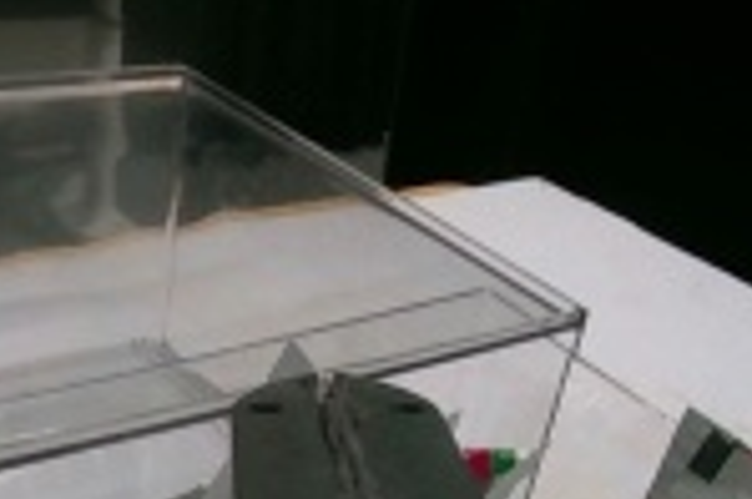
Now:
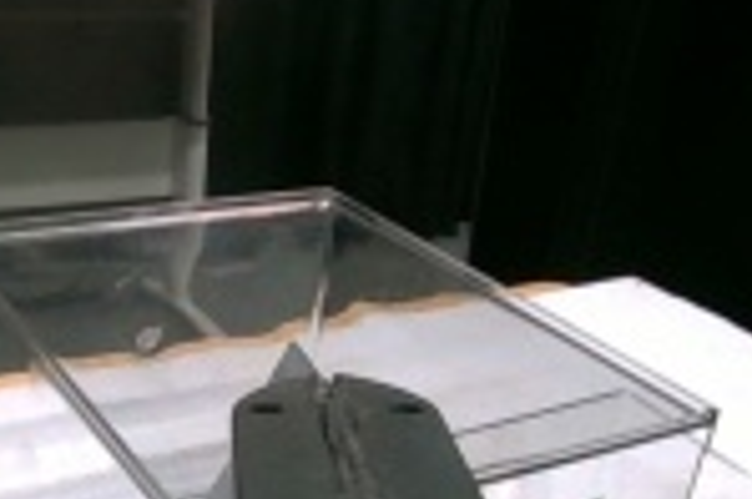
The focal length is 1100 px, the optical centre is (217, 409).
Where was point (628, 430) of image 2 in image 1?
[486, 332]
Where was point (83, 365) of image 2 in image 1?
out of view
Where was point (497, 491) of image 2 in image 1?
hidden
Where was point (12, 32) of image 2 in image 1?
out of view
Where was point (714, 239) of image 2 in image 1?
[634, 147]
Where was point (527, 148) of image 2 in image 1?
[448, 51]
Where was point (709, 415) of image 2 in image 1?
[577, 316]
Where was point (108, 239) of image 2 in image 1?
out of view
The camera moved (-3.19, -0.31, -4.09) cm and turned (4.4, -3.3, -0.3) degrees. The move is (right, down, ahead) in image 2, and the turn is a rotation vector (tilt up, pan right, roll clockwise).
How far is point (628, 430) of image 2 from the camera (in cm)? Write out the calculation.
Match in image 1: (486, 332)
Lens distortion: small
With the camera's turn undone = (486, 332) rotated by (-4.4, 3.3, 0.3) degrees = (554, 418)
Parallax in x = 554 − 628 = -74 px
Pixels from centre = 554 − 217 = 337 px
Depth = (focal length × move right − pixels from centre × move ahead) ÷ parallax = (1100 × (-3.19) − 337 × (-4.09)) ÷ (-74) = (-3509 − (-1378.33)) ÷ (-74) = -2130.67 ÷ (-74) = 28.8 cm
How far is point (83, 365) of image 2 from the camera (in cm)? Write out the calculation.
Match in image 1: out of view, so can't triangulate
Depth ≈ 40.4 cm
